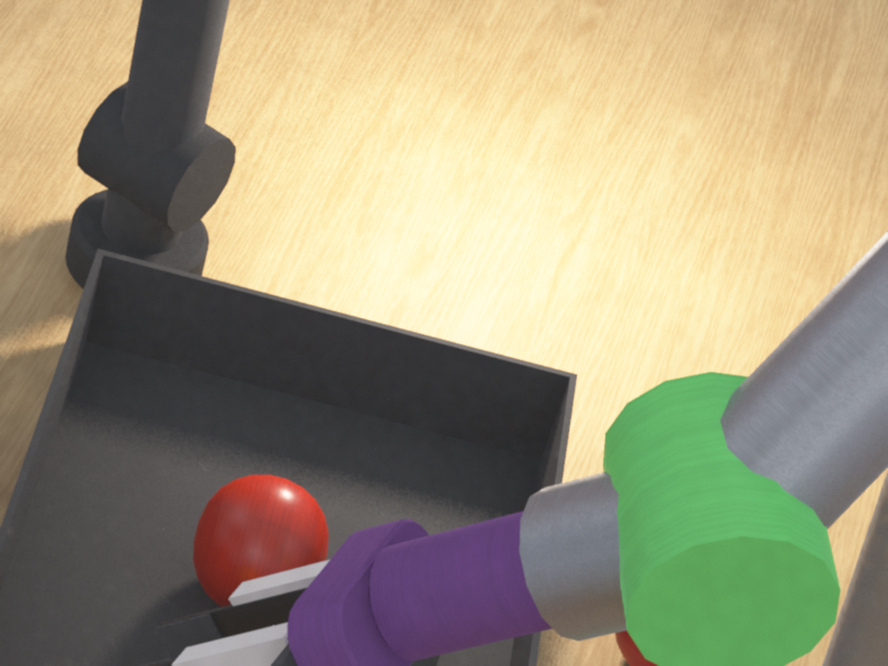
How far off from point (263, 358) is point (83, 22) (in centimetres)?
37.1

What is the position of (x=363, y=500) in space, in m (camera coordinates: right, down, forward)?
(-0.049, 0.101, 1.764)

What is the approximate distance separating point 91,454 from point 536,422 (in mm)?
275

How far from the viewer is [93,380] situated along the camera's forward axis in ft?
5.86

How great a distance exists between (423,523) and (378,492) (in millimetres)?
34

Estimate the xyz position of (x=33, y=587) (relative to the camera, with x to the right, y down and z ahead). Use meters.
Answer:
(-0.231, 0.144, 1.653)

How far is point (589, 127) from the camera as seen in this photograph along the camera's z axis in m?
2.10

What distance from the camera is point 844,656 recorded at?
4.151ft

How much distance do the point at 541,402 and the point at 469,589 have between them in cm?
66.0

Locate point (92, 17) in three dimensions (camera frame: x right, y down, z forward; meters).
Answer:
(-0.247, -0.222, 2.060)

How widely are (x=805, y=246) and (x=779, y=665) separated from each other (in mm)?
978

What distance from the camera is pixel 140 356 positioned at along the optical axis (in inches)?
71.35

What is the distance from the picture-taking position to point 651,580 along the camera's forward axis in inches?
41.88

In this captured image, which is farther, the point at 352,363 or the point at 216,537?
the point at 352,363

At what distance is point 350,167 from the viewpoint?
2001mm

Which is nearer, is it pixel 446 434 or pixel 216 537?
pixel 216 537

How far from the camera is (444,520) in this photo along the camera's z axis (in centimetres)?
176.8

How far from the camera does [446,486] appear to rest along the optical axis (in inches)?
70.47

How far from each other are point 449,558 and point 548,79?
3.350 ft

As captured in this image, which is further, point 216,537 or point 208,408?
point 208,408

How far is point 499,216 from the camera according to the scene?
199.9 cm
